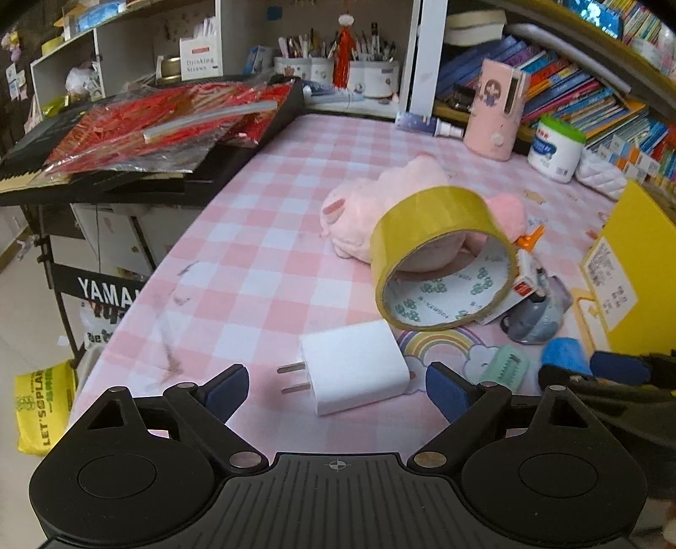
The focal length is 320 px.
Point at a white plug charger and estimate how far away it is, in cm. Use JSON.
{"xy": [355, 368], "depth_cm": 16.0}
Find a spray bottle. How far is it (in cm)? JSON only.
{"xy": [427, 125], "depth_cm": 46.8}
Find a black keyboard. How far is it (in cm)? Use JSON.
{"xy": [106, 178], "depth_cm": 29.3}
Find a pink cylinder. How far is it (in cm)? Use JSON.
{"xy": [497, 114], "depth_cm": 39.1}
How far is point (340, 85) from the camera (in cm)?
47.6
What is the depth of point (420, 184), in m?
0.201
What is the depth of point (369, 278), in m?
0.241
